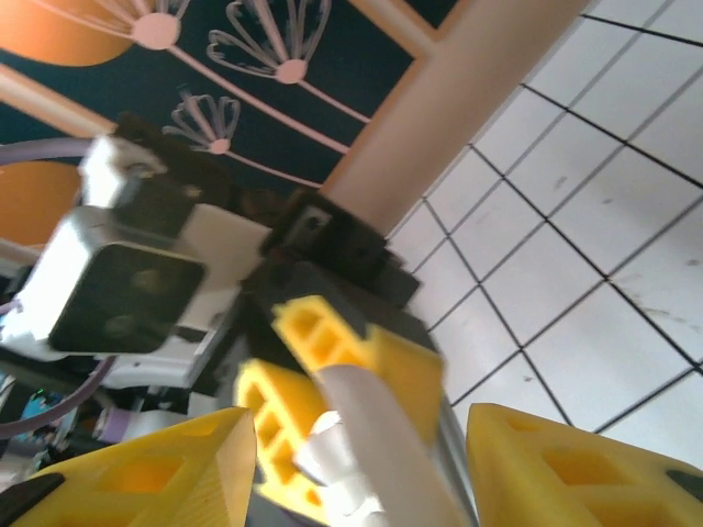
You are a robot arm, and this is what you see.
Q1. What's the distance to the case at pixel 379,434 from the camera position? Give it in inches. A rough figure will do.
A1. roughly 4in

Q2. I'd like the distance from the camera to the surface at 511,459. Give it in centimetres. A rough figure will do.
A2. roughly 7cm

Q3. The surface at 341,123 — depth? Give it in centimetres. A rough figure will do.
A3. roughly 64cm

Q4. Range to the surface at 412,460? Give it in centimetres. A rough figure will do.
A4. roughly 9cm

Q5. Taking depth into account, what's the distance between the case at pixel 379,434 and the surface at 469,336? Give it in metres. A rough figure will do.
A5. roughly 0.41m

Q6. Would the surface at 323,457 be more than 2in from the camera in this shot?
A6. yes

